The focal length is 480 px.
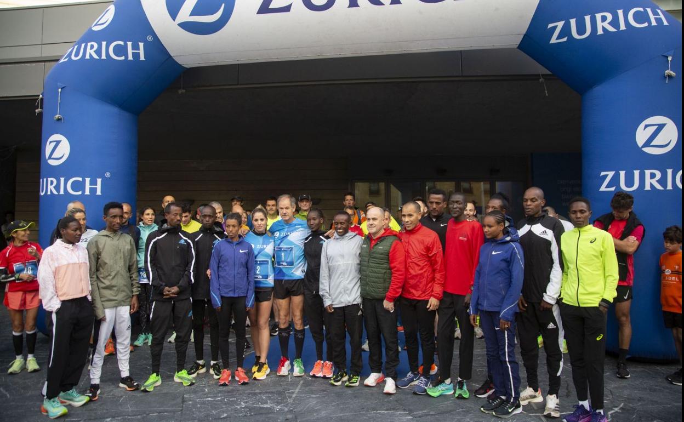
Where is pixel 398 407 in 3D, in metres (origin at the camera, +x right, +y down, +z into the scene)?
(0.51, 1.78, 4.34)

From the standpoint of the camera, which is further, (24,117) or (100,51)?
(24,117)

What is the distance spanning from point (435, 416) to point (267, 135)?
27.9 ft

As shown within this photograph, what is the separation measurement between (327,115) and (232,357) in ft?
18.2

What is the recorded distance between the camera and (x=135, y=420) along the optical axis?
13.6ft

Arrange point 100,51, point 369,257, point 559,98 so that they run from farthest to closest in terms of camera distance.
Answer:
point 559,98 > point 100,51 > point 369,257

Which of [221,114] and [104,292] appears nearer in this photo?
[104,292]

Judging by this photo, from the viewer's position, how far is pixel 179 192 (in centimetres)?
1402

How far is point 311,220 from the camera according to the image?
5391 mm

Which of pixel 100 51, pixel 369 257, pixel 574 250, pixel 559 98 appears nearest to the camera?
pixel 574 250

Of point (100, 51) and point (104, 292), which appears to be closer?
point (104, 292)

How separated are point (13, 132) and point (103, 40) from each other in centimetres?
671

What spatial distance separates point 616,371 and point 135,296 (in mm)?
5199

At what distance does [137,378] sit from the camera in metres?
5.20

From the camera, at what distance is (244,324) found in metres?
5.14

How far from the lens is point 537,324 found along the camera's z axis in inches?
170

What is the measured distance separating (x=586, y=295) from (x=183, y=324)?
3.87m

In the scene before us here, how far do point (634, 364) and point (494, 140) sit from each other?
7.37m

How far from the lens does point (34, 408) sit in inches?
175

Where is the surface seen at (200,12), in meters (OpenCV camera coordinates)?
(-1.82, -2.55, 6.18)

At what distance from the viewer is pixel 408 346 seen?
16.1ft

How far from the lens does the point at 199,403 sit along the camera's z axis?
449 cm

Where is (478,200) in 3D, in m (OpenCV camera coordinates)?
(3.93, -0.29, 13.76)
